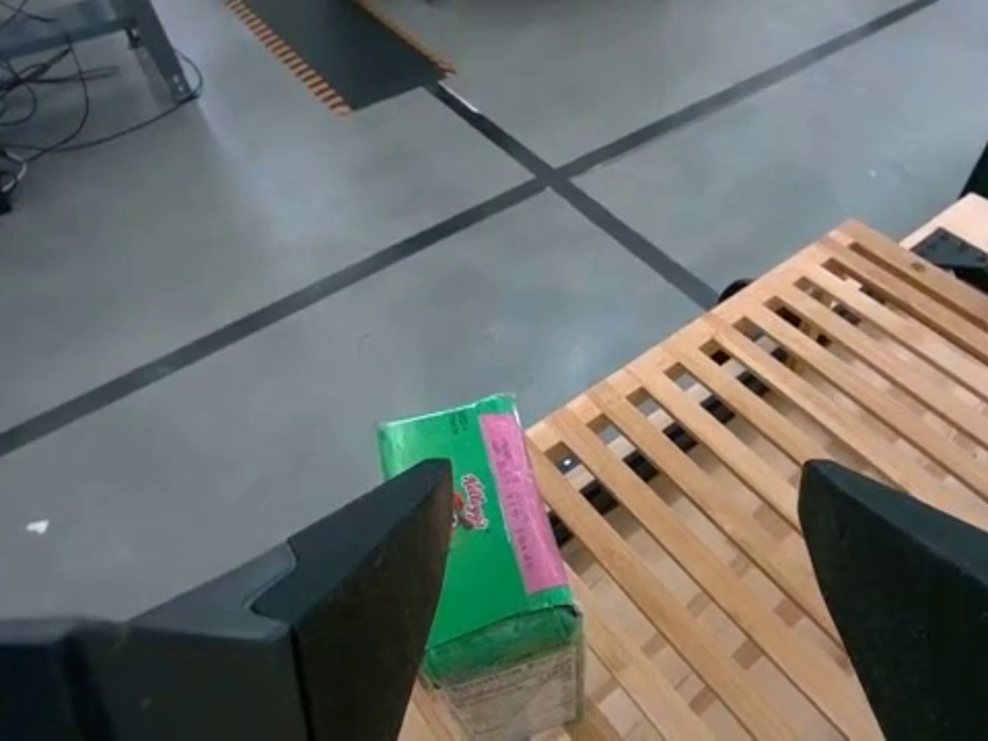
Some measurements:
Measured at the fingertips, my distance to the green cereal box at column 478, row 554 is 7.1 centimetres.
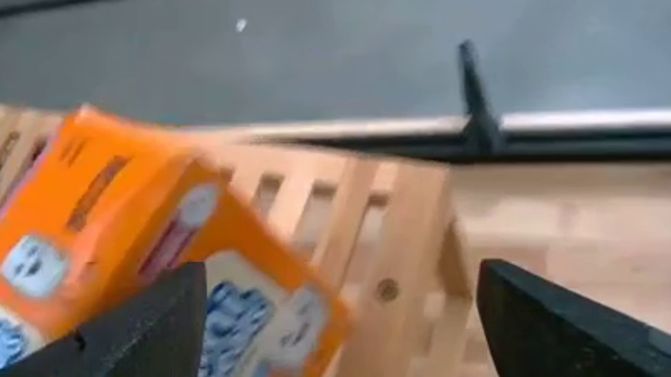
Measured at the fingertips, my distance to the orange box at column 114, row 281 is 4.6 centimetres.
